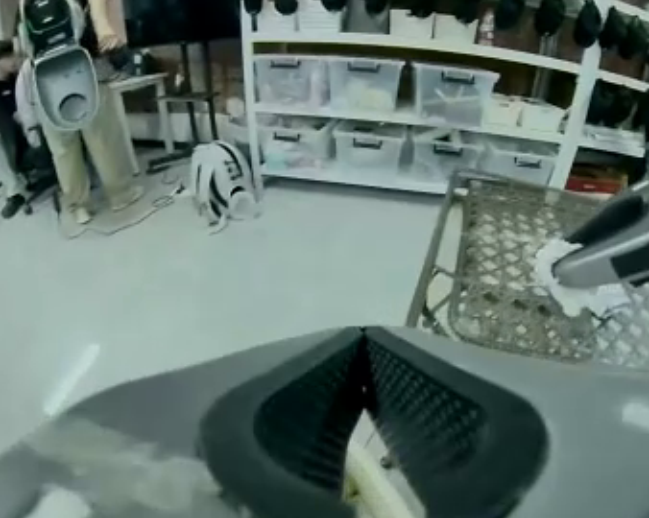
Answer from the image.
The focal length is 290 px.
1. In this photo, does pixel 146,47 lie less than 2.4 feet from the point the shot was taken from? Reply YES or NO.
NO
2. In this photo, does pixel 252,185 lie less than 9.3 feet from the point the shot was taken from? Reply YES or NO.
YES
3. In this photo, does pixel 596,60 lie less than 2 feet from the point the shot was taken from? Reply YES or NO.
NO
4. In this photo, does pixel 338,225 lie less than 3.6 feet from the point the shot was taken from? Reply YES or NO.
NO
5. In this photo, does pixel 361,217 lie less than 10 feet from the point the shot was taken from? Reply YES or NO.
YES
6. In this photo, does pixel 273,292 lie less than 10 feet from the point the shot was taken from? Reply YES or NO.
YES
